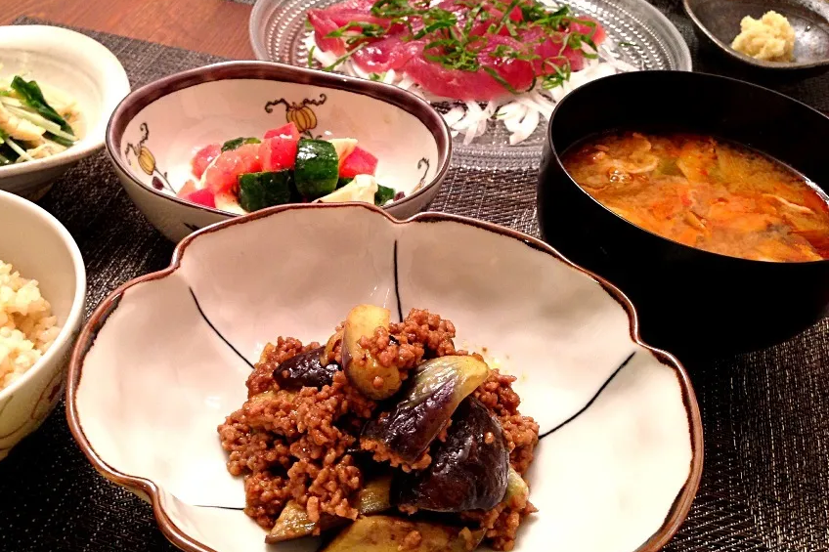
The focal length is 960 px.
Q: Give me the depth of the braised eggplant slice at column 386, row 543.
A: Somewhere near 26.7 centimeters.
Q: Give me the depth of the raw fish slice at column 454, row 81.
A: Somewhere near 49.1 centimeters.
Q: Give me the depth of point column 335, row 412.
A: Somewhere near 28.0 centimeters.
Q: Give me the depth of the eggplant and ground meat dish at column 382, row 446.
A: Somewhere near 26.8 centimeters.
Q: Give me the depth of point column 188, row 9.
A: Somewhere near 55.9 centimeters.
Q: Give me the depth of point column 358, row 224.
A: Somewhere near 33.6 centimeters.
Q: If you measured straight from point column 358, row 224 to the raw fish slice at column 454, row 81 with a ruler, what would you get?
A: Roughly 18.2 centimeters.
